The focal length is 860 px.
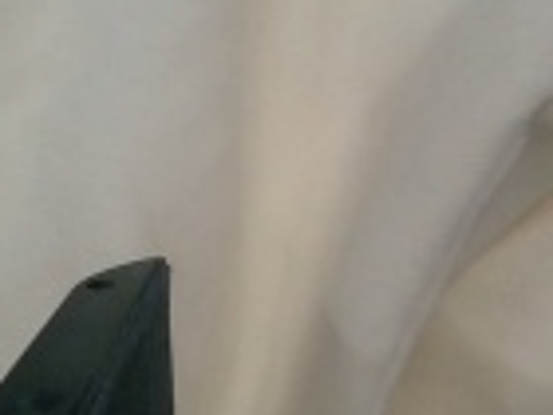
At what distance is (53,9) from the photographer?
16.4 centimetres

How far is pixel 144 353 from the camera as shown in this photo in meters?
0.09

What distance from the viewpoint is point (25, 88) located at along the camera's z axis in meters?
0.16

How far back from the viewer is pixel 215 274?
0.422 feet

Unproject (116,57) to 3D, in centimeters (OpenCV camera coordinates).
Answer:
(-2.8, -2.6, 15.5)

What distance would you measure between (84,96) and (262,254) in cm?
4.8

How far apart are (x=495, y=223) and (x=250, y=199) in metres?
0.04

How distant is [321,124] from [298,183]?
0.01m

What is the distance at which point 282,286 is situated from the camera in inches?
4.96

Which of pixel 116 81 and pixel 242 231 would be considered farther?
pixel 116 81

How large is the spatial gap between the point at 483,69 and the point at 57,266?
0.07 meters

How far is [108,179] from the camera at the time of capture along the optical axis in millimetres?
143

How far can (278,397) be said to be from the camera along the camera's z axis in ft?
0.41

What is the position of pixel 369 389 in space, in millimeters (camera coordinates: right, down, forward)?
(15, 28, 131)

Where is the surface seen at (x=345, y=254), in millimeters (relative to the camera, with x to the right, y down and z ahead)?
(10, 7, 124)

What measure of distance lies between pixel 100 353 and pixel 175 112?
0.07 meters

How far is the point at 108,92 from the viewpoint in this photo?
0.15 meters

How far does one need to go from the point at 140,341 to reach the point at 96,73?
0.08 meters

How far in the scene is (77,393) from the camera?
7.1 cm
